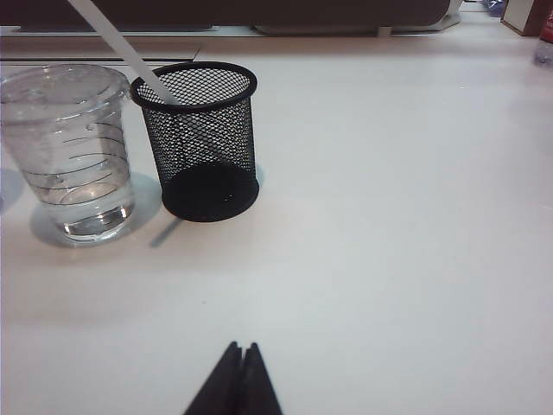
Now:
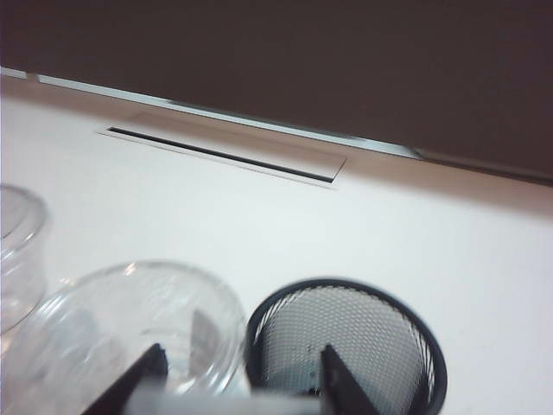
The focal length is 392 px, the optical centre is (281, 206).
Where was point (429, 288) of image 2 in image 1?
[277, 106]
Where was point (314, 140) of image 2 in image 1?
[173, 36]
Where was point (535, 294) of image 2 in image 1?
[349, 96]
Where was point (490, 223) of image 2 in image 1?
[320, 65]
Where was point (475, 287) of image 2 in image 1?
[309, 100]
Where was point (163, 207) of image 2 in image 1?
hidden
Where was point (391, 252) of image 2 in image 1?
hidden
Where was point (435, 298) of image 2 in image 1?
[282, 110]
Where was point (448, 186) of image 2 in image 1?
[289, 49]
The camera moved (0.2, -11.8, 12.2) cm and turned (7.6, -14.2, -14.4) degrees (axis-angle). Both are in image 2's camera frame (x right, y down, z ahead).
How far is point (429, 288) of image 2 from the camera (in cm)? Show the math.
Match in image 1: (277, 106)
Lens distortion: small
Without the rotation = (277, 106) rotated by (-7.6, 14.2, 14.4) degrees = (393, 172)
Disparity in y = 172 - 288 = -116 px
Pixels from centre = 172 - 206 = -34 px
Depth = (focal length * move down - pixels from centre * move ahead) / disparity = (392 * (-11.8) - (-34) * 12.2) / (-116) = (-4625.6 - (-414.8)) / (-116) = -4210.8 / (-116) = 36.3 cm
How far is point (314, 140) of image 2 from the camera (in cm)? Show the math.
Match in image 1: (173, 36)
Lens distortion: small
Without the rotation = (173, 36) rotated by (-7.6, 14.2, 14.4) degrees = (310, 90)
Disparity in y = 90 - 140 = -50 px
Pixels from centre = 90 - 206 = -116 px
Depth = (focal length * move down - pixels from centre * move ahead) / disparity = (392 * (-11.8) - (-116) * 12.2) / (-50) = (-4625.6 - (-1415.2)) / (-50) = -3210.4 / (-50) = 64.2 cm
